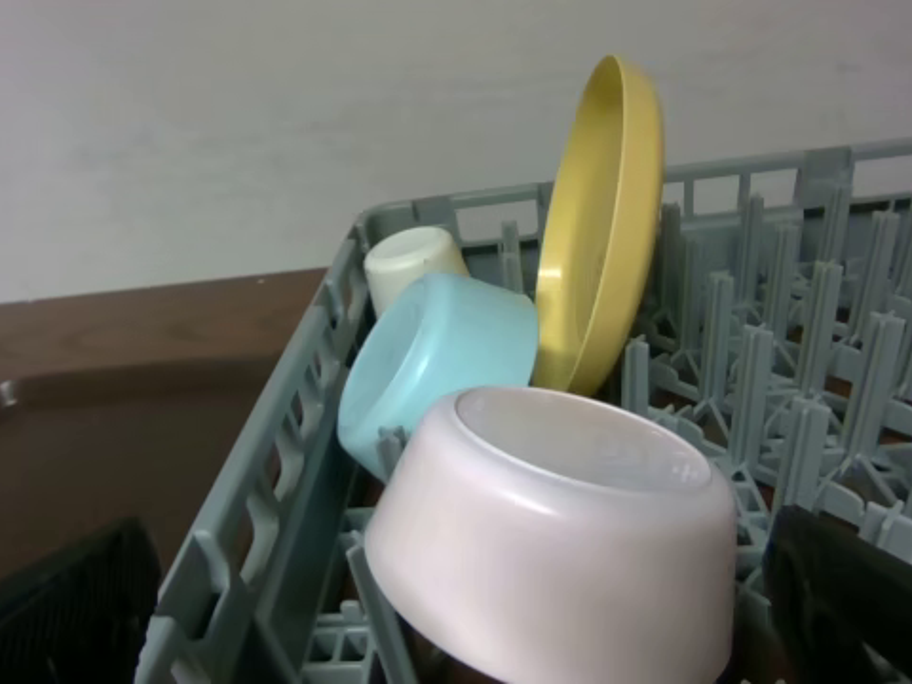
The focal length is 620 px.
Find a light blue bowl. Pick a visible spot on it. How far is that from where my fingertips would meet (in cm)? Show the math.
Where the fingertips would meet: at (447, 565), depth ~ 9.5 cm
Light blue bowl: at (451, 341), depth ~ 26.1 cm
Forward = object depth - fingertip depth = 26.1 - 9.5 = 16.6 cm
Right of the fingertips ~ 0.1 cm
Down from the fingertips ~ -3.4 cm
Straight-line distance = sqrt(forward**2 + right**2 + down**2) = sqrt(16.6**2 + 0.1**2 + (-3.4)**2) = 16.9 cm
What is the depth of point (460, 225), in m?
0.485
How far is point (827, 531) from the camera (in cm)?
8.2
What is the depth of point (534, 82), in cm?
53.9
